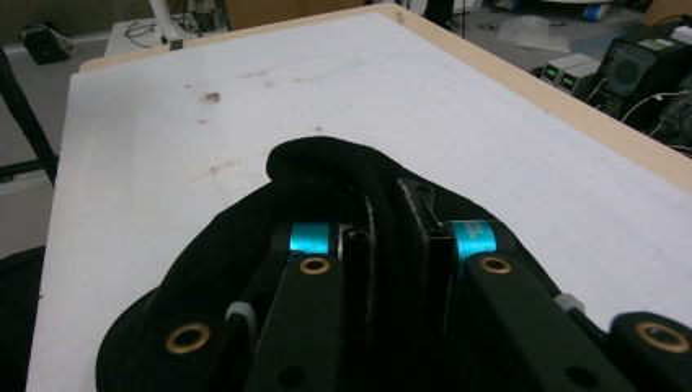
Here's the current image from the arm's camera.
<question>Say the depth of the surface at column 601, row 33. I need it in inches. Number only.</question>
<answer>88</answer>
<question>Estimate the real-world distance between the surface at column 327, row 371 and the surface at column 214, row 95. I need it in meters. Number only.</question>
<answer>0.46</answer>
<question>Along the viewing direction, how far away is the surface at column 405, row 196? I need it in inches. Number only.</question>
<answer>4</answer>
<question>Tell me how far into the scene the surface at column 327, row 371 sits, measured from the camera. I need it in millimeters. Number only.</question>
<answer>46</answer>
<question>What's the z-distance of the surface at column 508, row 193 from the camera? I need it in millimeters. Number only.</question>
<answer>312</answer>
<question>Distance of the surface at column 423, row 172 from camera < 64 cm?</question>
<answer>Yes.</answer>
